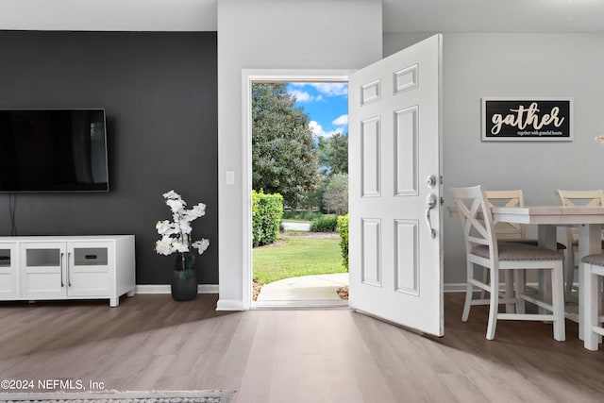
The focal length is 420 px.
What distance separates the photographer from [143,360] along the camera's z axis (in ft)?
8.17

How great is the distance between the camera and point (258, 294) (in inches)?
183

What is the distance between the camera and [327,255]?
7.04m

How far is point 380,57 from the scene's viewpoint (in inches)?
146

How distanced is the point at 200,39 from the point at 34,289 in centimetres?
292

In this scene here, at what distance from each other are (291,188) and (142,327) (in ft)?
15.0

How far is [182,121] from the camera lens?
4.44 m

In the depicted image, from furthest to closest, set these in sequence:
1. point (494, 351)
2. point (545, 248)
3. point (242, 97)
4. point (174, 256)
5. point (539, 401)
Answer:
point (174, 256)
point (242, 97)
point (545, 248)
point (494, 351)
point (539, 401)

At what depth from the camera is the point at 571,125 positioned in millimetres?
4496

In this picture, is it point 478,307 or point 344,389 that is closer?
point 344,389

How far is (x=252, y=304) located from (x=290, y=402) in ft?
6.19

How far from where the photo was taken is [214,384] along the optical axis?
2133 millimetres

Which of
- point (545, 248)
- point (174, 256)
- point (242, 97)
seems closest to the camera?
point (545, 248)

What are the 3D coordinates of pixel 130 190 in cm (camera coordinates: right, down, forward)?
(-180, -12, 443)

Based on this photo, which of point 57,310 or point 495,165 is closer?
point 57,310

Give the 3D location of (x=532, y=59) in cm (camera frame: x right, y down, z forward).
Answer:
(247, -152, 452)

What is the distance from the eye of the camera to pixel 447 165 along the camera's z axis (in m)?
4.51

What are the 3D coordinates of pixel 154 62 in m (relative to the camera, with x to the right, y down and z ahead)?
(-1.55, -1.46, 4.43)

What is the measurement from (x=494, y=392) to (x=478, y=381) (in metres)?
0.13

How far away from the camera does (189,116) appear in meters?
4.44

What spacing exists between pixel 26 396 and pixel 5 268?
7.74 ft

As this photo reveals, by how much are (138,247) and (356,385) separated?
307cm

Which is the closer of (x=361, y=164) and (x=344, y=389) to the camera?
(x=344, y=389)
